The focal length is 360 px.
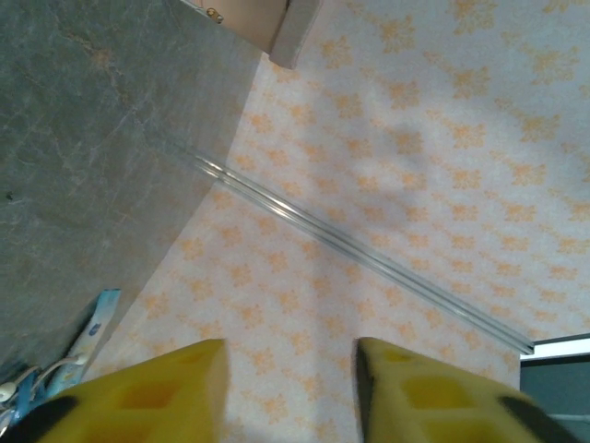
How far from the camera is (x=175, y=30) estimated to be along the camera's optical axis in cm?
24.7

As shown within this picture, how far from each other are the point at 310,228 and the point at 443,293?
15.60 inches

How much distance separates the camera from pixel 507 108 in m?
0.515

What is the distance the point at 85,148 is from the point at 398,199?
0.637m

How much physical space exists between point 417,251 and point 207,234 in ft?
1.620

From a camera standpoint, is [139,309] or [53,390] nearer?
[53,390]

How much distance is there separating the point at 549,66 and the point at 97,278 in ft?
1.946

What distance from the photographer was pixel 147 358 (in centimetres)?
68.7

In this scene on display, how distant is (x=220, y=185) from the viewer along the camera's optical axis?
88.5 cm

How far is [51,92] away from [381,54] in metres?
0.468

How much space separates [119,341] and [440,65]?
71.6 centimetres

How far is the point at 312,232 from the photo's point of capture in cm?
90.7

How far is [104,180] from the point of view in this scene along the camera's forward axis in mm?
268

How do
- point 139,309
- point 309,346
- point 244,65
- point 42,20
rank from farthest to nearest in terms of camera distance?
point 309,346
point 139,309
point 244,65
point 42,20

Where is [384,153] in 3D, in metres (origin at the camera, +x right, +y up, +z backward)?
(0.174, 0.127, -0.668)

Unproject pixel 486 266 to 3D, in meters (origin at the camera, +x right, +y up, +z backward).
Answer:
(0.441, -0.099, -0.811)

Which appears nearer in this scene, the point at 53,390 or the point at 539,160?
the point at 53,390

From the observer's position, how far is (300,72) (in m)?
0.596

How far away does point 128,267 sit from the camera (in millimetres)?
481

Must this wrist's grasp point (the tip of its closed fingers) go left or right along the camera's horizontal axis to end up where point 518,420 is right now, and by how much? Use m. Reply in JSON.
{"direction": "right", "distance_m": 0.034}

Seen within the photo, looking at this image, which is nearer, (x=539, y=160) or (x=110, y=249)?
(x=110, y=249)

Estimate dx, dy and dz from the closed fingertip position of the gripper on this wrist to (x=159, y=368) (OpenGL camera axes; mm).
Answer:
(-28, 5, 19)

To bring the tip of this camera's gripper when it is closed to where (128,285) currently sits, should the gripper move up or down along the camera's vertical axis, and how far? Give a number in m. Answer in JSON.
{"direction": "down", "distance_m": 0.060}

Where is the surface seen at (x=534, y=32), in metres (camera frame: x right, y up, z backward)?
(0.293, 0.227, -0.431)

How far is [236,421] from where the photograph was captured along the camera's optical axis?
27.35 inches

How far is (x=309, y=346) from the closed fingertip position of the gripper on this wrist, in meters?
0.750

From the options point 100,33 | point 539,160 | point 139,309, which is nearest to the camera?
point 100,33
